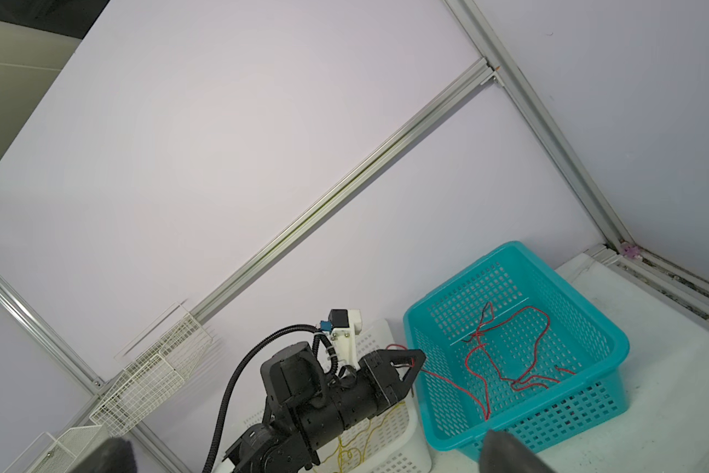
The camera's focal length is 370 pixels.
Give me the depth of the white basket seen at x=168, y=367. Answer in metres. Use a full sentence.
The z-distance from the camera to the white basket seen at x=168, y=367 is 0.752 metres.

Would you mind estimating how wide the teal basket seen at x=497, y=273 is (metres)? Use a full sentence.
Measured across, the teal basket seen at x=497, y=273 comes to 0.261 metres.

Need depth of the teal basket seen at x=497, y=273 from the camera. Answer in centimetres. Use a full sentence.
The distance between the lens and the teal basket seen at x=497, y=273 is 72.4 centimetres.

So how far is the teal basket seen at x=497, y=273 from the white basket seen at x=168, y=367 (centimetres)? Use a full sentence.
From the teal basket seen at x=497, y=273 to the white basket seen at x=168, y=367 it is 68.0 centimetres.

